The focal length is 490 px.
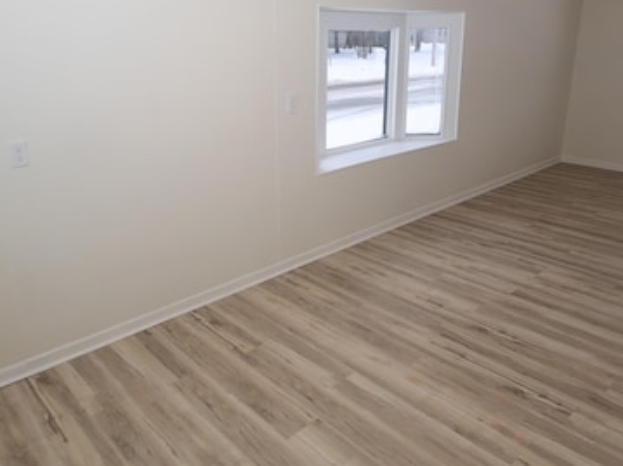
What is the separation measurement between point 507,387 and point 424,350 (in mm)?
422

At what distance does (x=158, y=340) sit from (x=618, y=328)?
2.54 m

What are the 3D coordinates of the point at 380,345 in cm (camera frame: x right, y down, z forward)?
(36, 58, 269)

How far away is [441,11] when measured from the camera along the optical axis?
3.87 metres

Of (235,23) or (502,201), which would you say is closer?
(235,23)

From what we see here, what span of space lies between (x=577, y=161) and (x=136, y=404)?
603 cm

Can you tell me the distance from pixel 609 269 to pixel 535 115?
2.59m

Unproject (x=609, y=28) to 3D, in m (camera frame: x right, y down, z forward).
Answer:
(3.45, -2.39, 5.56)

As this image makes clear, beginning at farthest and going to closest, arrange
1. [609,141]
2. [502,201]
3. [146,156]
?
1. [609,141]
2. [502,201]
3. [146,156]

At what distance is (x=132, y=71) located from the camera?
230 centimetres

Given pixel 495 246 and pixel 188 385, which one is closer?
pixel 188 385

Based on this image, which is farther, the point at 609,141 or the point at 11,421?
the point at 609,141

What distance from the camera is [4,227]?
2.12 meters

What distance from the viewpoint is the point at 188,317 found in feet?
9.51

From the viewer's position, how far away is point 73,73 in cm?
212

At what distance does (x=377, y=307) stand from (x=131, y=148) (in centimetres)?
170

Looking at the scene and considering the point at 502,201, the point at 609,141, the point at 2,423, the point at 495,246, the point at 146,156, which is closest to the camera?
the point at 2,423

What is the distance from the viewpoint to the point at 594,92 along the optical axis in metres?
5.88

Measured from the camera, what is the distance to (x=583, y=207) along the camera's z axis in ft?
15.6

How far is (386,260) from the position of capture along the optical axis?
143 inches

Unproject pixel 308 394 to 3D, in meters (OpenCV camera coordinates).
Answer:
(-0.02, 0.72, 2.33)

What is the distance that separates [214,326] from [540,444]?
1.67 m

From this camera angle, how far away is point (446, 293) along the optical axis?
3.20 metres
